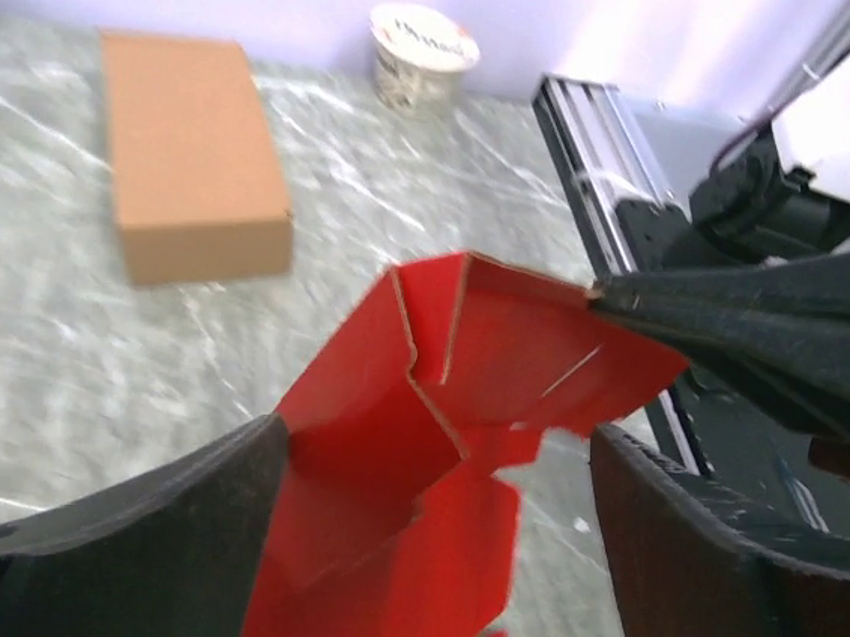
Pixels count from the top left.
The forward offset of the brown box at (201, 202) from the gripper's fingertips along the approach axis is 19.6 centimetres.
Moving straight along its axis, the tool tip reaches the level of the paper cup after 42.2 centimetres.
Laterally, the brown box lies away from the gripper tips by 14.1 centimetres left.
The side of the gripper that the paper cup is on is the left.
